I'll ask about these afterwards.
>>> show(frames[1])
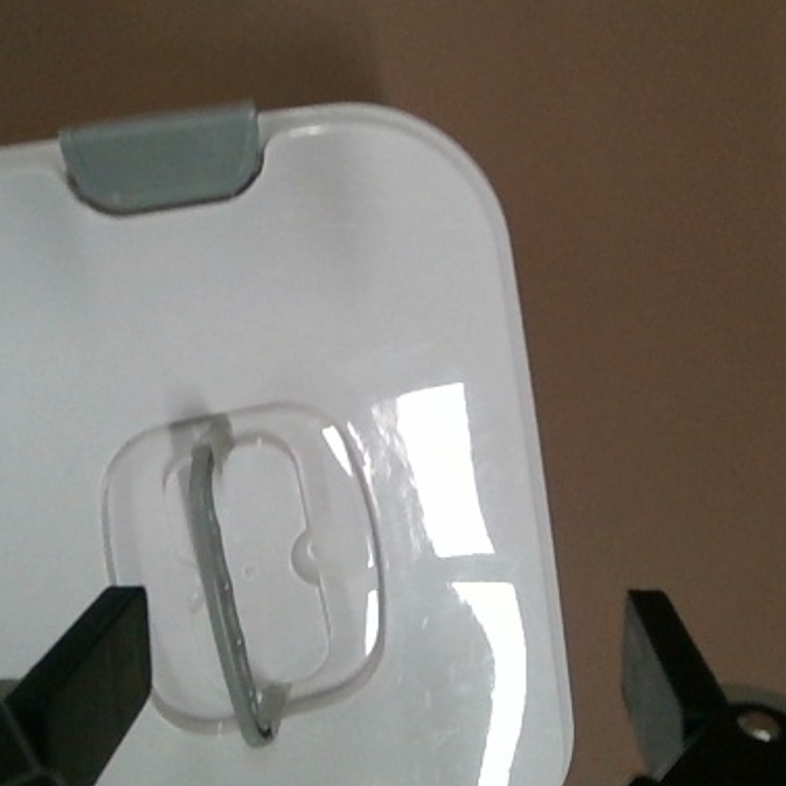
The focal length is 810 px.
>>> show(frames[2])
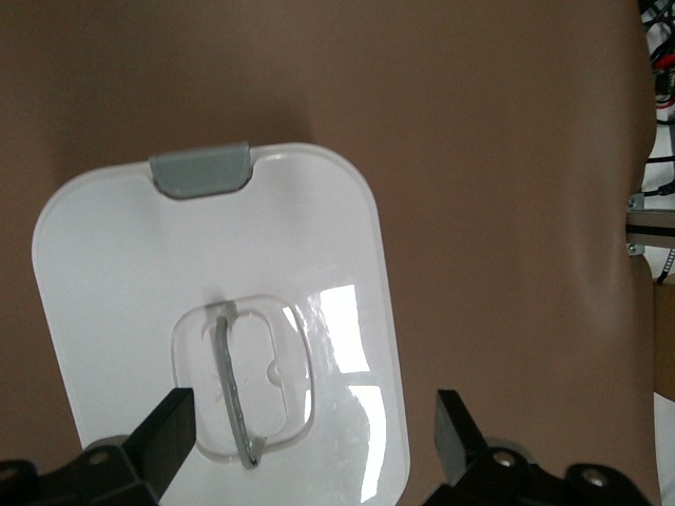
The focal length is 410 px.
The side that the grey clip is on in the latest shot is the left.
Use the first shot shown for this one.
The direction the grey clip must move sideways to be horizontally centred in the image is right.
